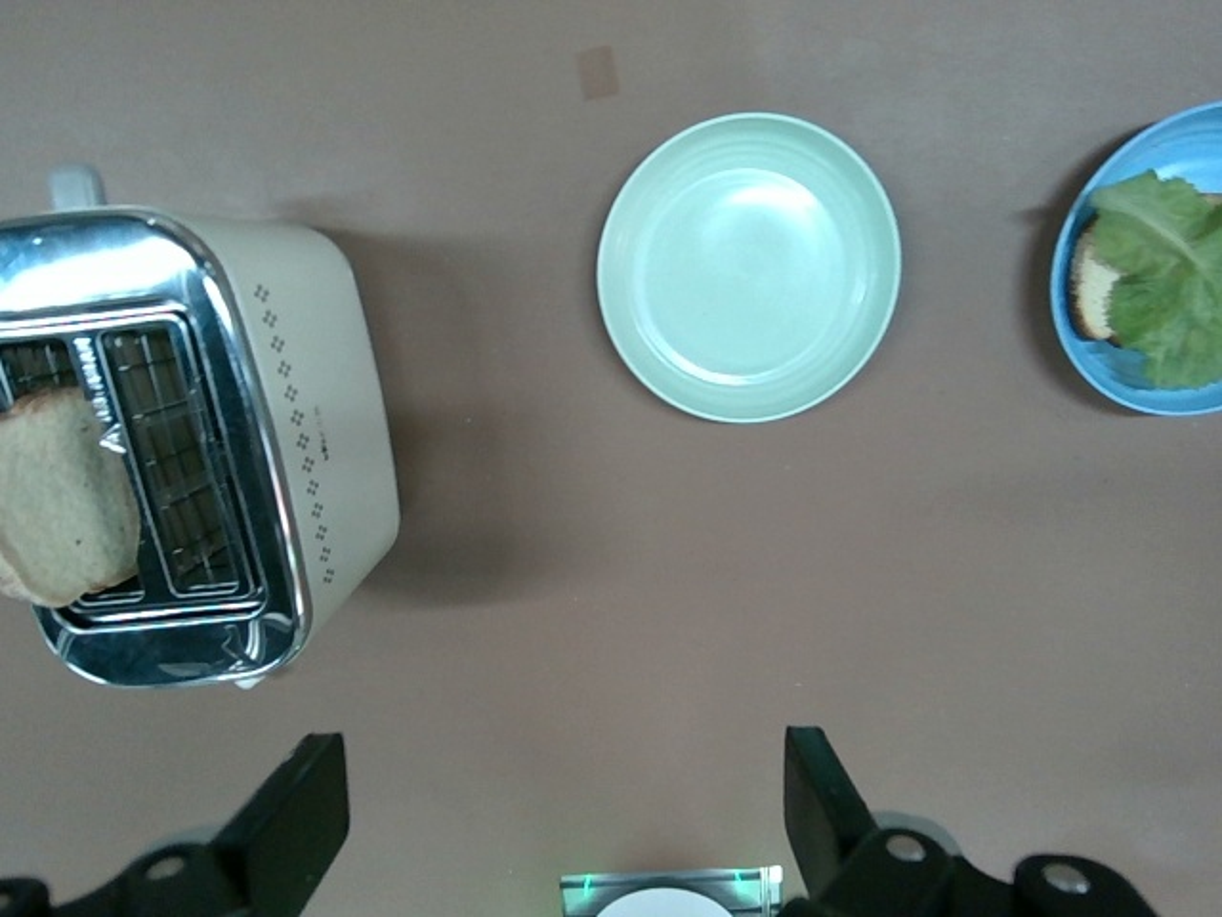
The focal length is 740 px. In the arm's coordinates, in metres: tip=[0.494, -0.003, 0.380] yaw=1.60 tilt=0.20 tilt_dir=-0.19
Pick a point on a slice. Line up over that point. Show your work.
Slice: at (69, 516)
Going straight down, the gripper lands at: (625, 403)
Offset right in the picture: about -0.271 m
Offset up in the picture: about -0.016 m
Picture right, in the arm's axes = (cos(yaw), sin(yaw)) = (cos(1.60), sin(1.60)) = (-0.029, 1.000)
Picture up, in the arm's axes = (-sin(yaw), cos(yaw)) = (-1.000, -0.029)
Move = offset right * picture right + offset up * picture up = -0.271 * (-0.029, 1.000) + (-0.016) * (-1.000, -0.029) = (0.024, -0.271) m
New position = tip + move = (0.494, -0.003) + (0.024, -0.271) = (0.518, -0.274) m
Distance to move = sqrt(0.024^2 + (-0.271)^2) = 0.272 m
Lined up before the move (within 0.02 m)? 0.272 >= 0.02, so no
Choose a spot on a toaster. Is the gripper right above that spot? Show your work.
Toaster: at (210, 335)
Going straight down, the gripper lands at: (625, 403)
Offset right in the picture: about -0.190 m
Offset up in the picture: about 0.072 m
Picture right, in the arm's axes = (cos(yaw), sin(yaw)) = (cos(1.60), sin(1.60)) = (-0.029, 1.000)
Picture up, in the arm's axes = (-sin(yaw), cos(yaw)) = (-1.000, -0.029)
Move = offset right * picture right + offset up * picture up = -0.190 * (-0.029, 1.000) + 0.072 * (-1.000, -0.029) = (-0.066, -0.192) m
New position = tip + move = (0.494, -0.003) + (-0.066, -0.192) = (0.428, -0.195) m
Distance to move = sqrt((-0.066)^2 + (-0.192)^2) = 0.203 m
Lined up (within 0.02 m)? 0.203 >= 0.02, so no
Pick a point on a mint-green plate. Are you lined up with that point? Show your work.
Mint-green plate: at (749, 253)
Going straight down, the gripper lands at: (625, 403)
Offset right in the picture: about 0.086 m
Offset up in the picture: about 0.104 m
Picture right, in the arm's axes = (cos(yaw), sin(yaw)) = (cos(1.60), sin(1.60)) = (-0.029, 1.000)
Picture up, in the arm's axes = (-sin(yaw), cos(yaw)) = (-1.000, -0.029)
Move = offset right * picture right + offset up * picture up = 0.086 * (-0.029, 1.000) + 0.104 * (-1.000, -0.029) = (-0.106, 0.083) m
New position = tip + move = (0.494, -0.003) + (-0.106, 0.083) = (0.388, 0.080) m
Distance to move = sqrt((-0.106)^2 + 0.083^2) = 0.135 m
Lined up (within 0.02 m)? 0.135 >= 0.02, so no
